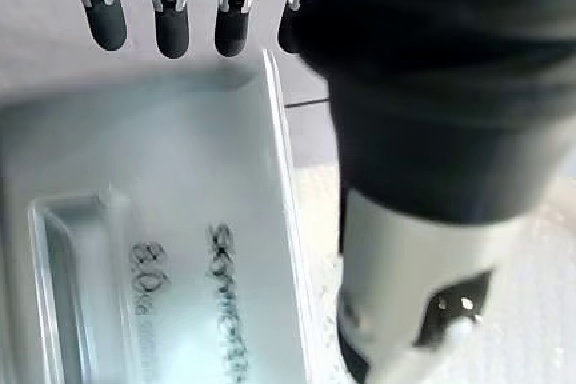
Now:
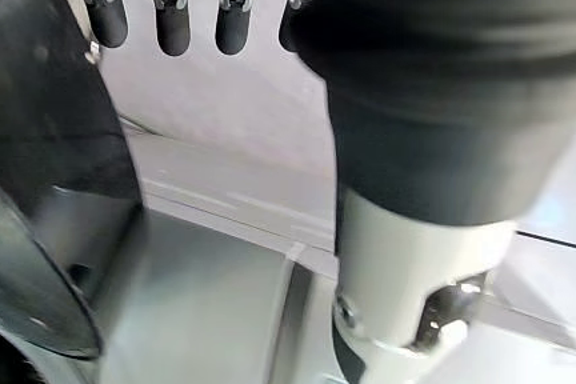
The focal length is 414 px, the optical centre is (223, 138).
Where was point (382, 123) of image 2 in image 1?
on the gripper
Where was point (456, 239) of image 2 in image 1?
on the gripper
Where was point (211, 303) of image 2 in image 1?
out of view
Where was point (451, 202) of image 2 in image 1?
on the gripper
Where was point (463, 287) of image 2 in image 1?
on the gripper
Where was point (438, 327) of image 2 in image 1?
on the gripper
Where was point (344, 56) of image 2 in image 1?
on the gripper
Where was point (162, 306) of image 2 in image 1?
out of view
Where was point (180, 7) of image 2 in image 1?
on the gripper
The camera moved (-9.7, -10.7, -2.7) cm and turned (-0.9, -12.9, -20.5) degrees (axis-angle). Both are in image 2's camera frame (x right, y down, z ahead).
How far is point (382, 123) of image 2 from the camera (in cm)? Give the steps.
Match in image 1: it moves with the camera, so can't triangulate
Depth ~ 6.4 cm
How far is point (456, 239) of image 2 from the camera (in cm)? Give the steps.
Match in image 1: it moves with the camera, so can't triangulate
Depth ~ 7.1 cm
